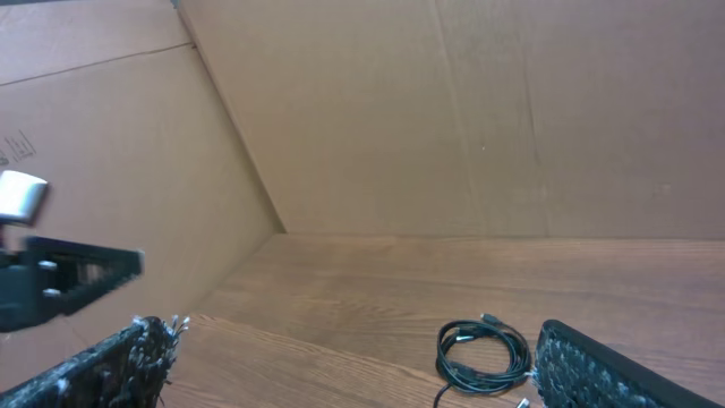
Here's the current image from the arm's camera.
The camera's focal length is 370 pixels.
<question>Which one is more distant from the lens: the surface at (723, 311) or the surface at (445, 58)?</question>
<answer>surface at (445, 58)</answer>
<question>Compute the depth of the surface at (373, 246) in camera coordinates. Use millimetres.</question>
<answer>1002</answer>
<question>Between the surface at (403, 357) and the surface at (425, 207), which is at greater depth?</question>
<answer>surface at (425, 207)</answer>
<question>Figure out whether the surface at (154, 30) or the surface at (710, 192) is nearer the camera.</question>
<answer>surface at (710, 192)</answer>
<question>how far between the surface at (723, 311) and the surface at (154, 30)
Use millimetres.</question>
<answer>1343</answer>
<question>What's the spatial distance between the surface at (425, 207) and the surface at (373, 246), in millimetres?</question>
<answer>188</answer>
